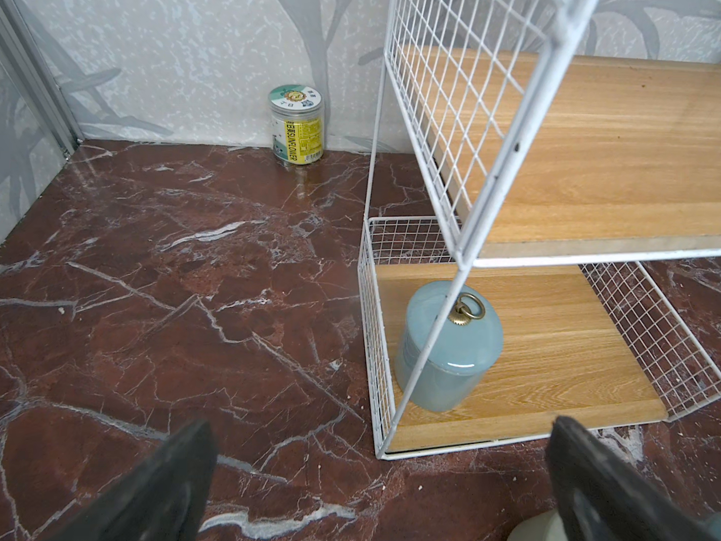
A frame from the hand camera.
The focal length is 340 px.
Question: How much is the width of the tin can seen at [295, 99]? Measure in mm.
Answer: 75 millimeters

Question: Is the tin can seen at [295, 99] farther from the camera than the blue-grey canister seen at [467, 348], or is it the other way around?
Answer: the tin can

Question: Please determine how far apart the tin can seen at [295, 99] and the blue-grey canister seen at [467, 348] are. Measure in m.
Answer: 0.410 meters

